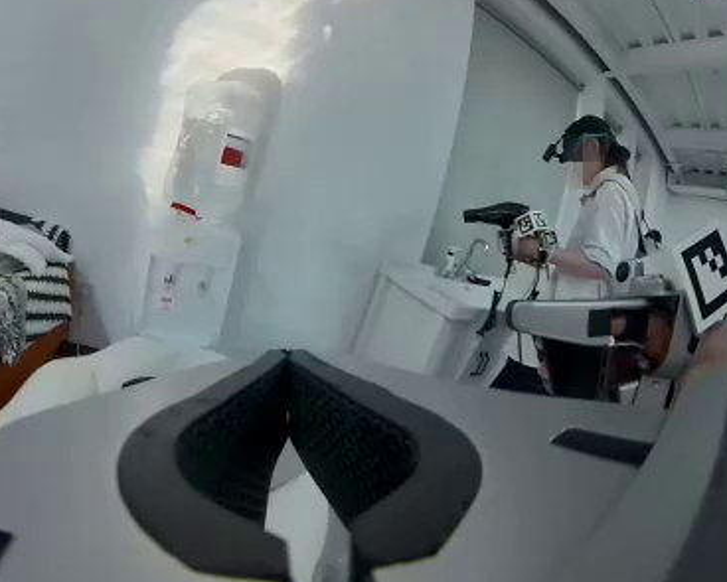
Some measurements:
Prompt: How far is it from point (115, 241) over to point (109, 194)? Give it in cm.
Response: roughly 20.0 cm

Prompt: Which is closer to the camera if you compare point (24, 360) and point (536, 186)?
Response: point (24, 360)

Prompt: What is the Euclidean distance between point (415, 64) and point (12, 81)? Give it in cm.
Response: roughly 184.4 cm

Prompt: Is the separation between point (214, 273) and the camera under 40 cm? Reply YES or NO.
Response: NO

